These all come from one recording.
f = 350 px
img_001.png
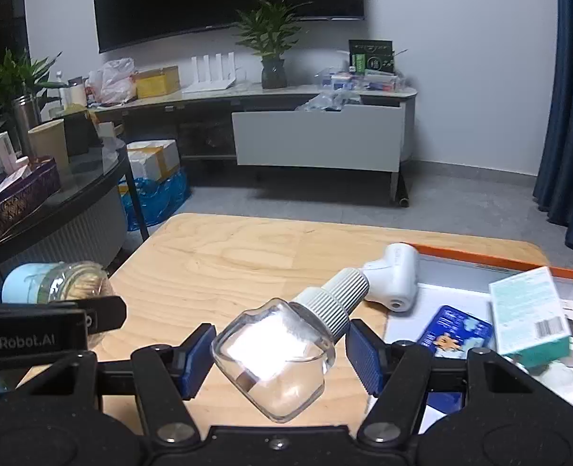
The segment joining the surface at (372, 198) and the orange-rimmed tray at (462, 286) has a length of 105.4 cm.
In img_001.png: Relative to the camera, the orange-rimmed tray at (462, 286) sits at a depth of 33.1 cm.
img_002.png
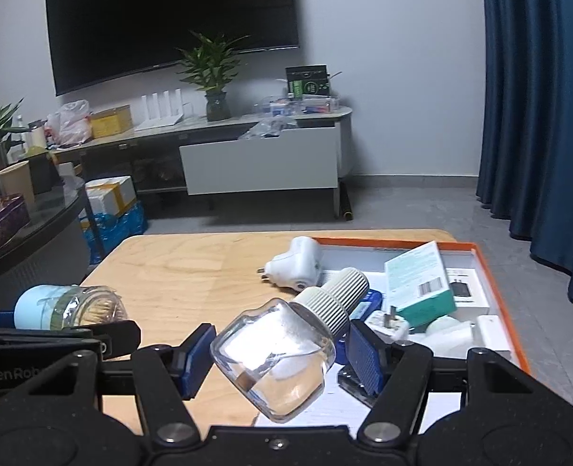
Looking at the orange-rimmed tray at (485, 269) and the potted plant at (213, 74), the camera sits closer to the orange-rimmed tray.
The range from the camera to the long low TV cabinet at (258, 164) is 124.0 cm.
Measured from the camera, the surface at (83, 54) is 143.0 cm away.
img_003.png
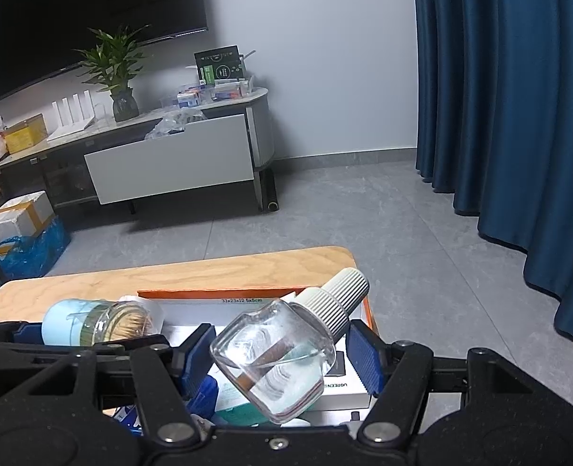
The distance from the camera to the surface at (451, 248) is 100.1 cm.
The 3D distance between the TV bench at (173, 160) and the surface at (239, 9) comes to 72.4 cm.
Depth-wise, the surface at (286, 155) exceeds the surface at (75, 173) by 35.8 cm.
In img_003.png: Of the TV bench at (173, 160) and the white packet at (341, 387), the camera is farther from the TV bench.
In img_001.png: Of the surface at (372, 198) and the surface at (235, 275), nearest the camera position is the surface at (235, 275).
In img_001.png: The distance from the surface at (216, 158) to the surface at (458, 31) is 117.7 cm.
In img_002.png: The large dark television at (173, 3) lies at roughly 131.1 cm from the camera.
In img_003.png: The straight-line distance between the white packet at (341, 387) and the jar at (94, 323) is 16.3 cm.
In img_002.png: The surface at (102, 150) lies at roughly 139.3 cm from the camera.
